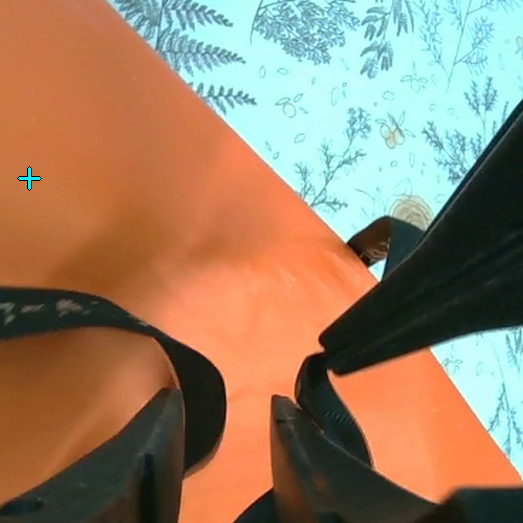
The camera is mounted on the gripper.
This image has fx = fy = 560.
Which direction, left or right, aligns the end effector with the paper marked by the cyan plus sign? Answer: Easy: left.
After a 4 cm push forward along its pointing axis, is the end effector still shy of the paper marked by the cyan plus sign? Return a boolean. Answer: True
